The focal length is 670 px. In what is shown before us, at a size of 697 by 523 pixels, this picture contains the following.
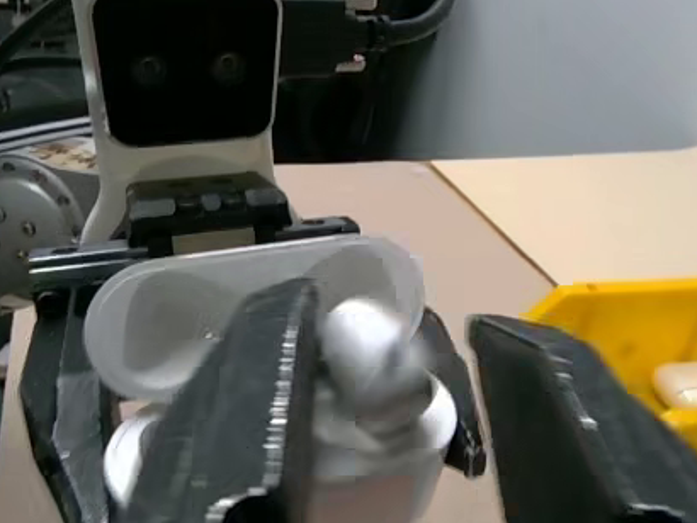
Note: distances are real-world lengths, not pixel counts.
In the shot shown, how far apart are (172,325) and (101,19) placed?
2.64 inches

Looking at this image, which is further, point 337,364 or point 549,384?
point 337,364

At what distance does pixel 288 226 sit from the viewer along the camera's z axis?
161mm

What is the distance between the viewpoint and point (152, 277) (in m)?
0.111

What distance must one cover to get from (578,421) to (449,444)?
0.055 m

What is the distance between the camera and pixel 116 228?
0.556ft

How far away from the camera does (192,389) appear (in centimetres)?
6.8

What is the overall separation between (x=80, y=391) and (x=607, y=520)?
3.76 inches

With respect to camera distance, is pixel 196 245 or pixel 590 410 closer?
pixel 590 410

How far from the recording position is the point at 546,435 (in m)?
0.072

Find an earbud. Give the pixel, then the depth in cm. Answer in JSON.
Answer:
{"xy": [369, 345], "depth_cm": 9.6}

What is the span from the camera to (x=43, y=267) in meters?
0.146

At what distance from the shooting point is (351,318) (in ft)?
0.332

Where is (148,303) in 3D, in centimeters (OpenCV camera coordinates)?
(-3.3, 0.7, 11.1)

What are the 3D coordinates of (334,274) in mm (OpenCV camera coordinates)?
(-3, 2, 119)

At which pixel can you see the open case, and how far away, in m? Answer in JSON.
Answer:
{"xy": [340, 471], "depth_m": 0.100}

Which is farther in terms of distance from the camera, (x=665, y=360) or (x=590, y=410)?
(x=665, y=360)

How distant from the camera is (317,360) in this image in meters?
0.089

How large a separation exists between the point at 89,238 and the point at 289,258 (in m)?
0.081
